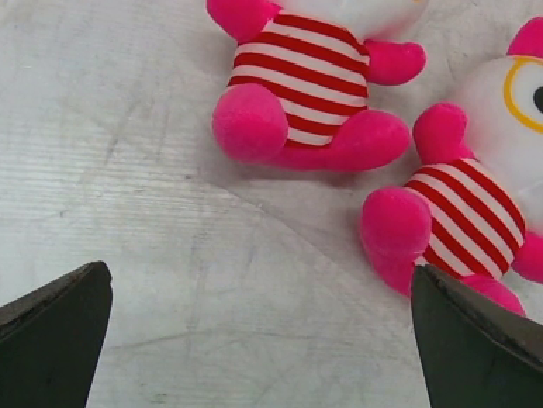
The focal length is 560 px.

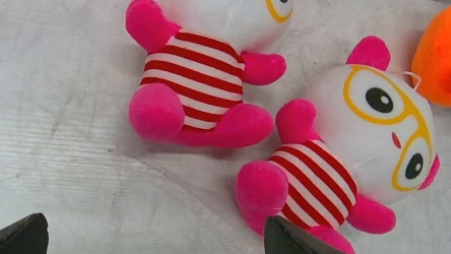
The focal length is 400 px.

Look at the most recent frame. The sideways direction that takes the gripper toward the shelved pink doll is right.
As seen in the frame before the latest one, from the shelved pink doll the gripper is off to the left.
